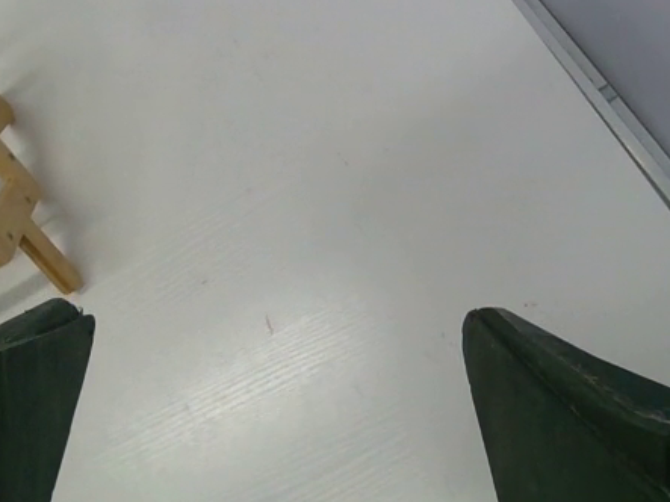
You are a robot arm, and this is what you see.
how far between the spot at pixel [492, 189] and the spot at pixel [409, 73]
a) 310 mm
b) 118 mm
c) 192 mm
b) 118 mm
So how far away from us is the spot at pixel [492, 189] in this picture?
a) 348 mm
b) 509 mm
b) 509 mm
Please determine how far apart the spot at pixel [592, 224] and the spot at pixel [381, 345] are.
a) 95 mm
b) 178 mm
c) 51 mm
b) 178 mm
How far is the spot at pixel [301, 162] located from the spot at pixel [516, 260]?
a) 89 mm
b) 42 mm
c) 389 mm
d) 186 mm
d) 186 mm
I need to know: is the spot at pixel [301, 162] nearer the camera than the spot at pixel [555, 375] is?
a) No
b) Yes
a) No
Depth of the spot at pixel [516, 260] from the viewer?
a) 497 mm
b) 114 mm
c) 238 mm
a) 497 mm
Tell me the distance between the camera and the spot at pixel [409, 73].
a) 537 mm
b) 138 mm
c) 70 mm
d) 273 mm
a) 537 mm
